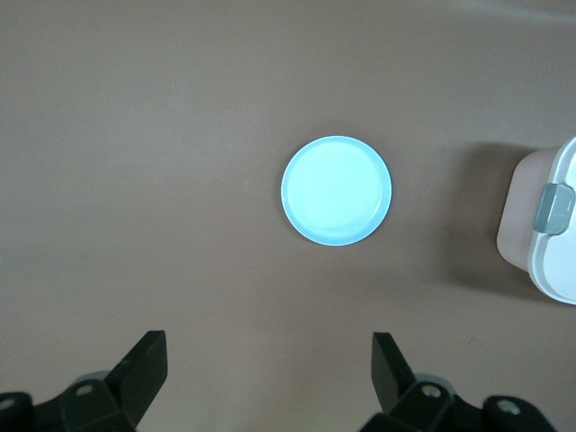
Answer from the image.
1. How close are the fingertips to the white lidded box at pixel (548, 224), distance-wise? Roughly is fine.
449 mm.
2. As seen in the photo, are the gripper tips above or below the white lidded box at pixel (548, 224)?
Below.
